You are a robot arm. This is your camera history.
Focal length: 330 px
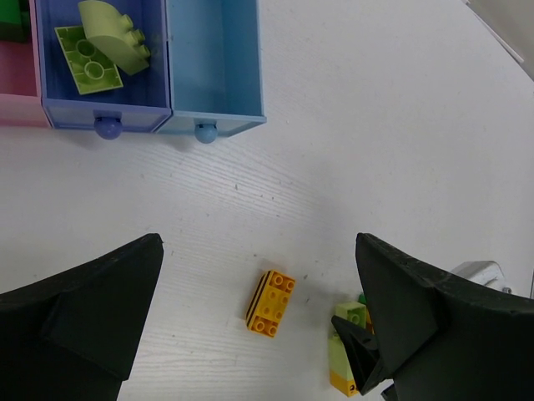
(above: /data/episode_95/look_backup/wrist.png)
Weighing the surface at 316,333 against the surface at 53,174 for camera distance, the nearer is the surface at 53,174.
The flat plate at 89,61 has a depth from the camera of 242 mm.
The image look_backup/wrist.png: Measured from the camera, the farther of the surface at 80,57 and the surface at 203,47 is the surface at 203,47.
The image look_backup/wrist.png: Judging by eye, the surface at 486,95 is 563 mm from the camera.
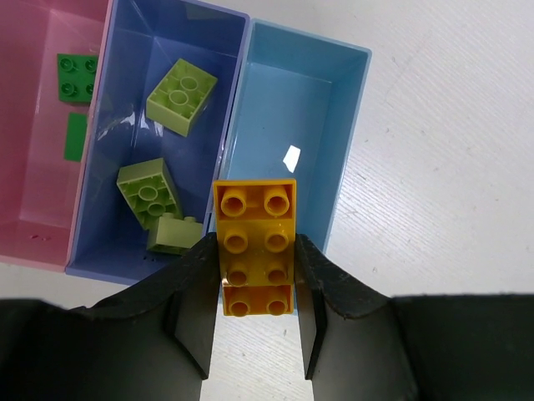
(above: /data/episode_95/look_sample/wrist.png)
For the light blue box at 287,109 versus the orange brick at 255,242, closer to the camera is the orange brick.
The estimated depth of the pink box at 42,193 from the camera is 246 mm.
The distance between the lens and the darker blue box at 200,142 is 254 mm.
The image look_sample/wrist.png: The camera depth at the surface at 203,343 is 107 mm.
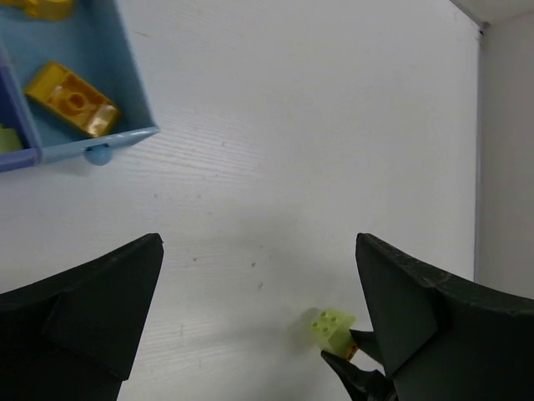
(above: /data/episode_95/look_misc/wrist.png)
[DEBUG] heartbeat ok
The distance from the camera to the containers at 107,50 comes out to 259 mm.
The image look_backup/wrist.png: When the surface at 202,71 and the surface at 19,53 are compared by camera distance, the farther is the surface at 202,71.
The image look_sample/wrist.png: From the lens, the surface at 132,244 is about 252 mm away.
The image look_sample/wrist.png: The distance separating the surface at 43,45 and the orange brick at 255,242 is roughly 227 mm.
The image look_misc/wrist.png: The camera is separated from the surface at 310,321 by 416 mm.
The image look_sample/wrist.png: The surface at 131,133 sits 240 mm from the camera.
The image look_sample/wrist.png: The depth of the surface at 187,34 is 224 mm.
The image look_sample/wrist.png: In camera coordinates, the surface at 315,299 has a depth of 77 mm.
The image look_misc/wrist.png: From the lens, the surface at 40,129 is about 248 mm away.
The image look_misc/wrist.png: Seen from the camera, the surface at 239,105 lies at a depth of 354 mm.
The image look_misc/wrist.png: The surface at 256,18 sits 368 mm from the camera.
